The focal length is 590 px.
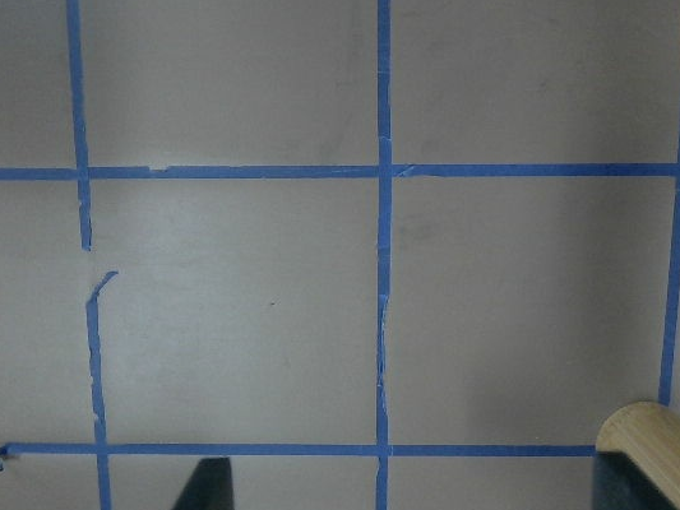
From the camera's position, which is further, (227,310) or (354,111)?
(227,310)

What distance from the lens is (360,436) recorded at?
51.3cm

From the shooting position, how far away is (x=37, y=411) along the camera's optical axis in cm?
52.5

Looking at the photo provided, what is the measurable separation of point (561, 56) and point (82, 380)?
47.7 centimetres

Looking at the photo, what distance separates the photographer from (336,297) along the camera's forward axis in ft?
1.62

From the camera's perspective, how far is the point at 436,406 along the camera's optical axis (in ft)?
1.66

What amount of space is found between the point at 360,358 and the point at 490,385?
0.371ft

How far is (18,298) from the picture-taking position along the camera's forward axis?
20.10 inches

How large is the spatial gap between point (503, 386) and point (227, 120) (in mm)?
317

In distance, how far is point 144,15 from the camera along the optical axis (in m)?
0.47

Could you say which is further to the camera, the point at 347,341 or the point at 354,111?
the point at 347,341

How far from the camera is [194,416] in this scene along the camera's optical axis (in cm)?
51.8

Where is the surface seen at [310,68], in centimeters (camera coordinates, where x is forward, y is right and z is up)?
(46.7, -2.3, 14.7)

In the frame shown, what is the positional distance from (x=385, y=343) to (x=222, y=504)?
0.37 meters

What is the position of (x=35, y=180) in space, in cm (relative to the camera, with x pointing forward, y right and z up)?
(49.4, -24.8, 6.1)

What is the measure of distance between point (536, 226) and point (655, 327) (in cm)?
13.3

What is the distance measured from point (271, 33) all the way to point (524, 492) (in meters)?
0.44

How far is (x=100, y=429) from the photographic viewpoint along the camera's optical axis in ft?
1.72

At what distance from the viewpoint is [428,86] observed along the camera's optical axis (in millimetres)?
464

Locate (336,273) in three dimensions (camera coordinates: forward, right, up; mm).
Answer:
(492, -3, -15)
